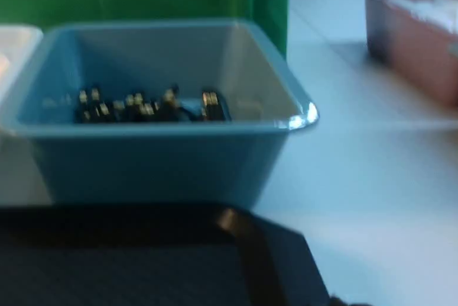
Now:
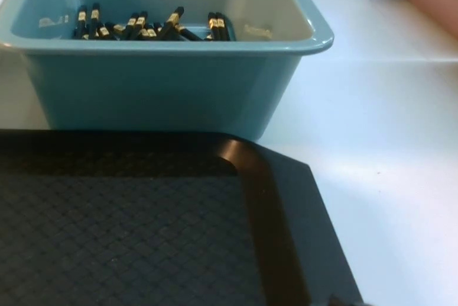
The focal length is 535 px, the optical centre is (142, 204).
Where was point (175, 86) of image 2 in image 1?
[171, 161]
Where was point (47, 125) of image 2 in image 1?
[50, 200]
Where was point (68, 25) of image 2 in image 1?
[70, 104]
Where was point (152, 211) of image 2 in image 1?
[152, 281]
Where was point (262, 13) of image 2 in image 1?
[252, 88]
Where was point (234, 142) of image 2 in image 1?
[230, 212]
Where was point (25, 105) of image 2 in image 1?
[30, 180]
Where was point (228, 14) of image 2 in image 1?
[221, 89]
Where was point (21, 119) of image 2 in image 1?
[25, 195]
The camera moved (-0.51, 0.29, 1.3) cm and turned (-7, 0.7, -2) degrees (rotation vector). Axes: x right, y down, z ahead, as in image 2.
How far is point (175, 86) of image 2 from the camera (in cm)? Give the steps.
Match in image 1: (171, 161)
Lens distortion: small
With the camera's turn undone = (171, 161) rotated by (7, -0.7, 2) degrees = (168, 95)
Disparity in y = 95 − 86 = 9 px, too small to triangulate
Depth by eye ≈ 36.5 cm
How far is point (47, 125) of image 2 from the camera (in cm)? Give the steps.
Match in image 1: (50, 200)
Lens distortion: small
With the camera's turn undone = (50, 200) rotated by (7, -0.7, 2) degrees = (44, 131)
Disparity in y = 131 − 125 = 6 px, too small to triangulate
Depth by eye ≈ 42.1 cm
